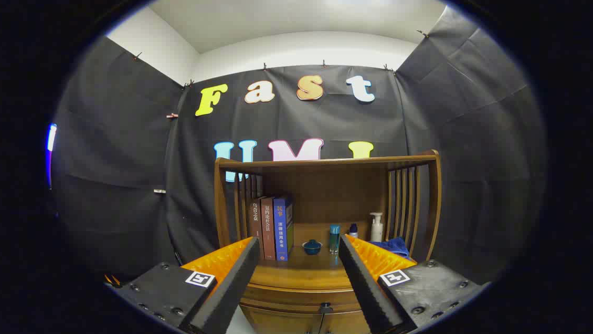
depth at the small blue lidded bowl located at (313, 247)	56.1 centimeters
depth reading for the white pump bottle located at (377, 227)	54.6 centimeters
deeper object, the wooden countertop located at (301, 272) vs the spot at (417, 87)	The spot at (417, 87)
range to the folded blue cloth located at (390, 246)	43.1 centimeters
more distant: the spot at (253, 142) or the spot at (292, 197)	The spot at (253, 142)
